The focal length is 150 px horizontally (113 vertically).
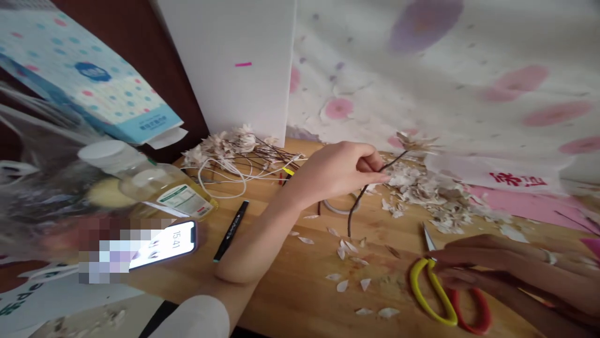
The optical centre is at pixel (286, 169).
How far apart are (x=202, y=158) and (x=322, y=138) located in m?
0.409

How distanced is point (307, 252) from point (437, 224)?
0.311 metres

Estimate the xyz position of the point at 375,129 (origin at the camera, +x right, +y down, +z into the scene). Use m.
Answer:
(0.285, -0.170, 0.476)

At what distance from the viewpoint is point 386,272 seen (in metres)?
0.269

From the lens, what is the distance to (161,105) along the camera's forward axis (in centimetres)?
30.5

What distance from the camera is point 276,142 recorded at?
49.3 cm

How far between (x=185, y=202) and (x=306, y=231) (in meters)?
0.244

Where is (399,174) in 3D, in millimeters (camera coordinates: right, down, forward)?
(317, 17, 415)

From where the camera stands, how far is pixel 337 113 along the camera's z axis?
0.453 metres

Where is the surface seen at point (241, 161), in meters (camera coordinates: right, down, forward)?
(-0.144, -0.036, 0.469)

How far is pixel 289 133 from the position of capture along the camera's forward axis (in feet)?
1.847

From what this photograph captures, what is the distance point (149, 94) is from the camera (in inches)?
11.05

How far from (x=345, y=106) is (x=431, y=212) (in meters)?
0.427

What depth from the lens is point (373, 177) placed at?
168 mm

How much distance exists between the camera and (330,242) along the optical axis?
0.988 ft

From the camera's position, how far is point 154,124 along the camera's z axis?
29.9cm

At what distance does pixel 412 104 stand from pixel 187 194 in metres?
0.579
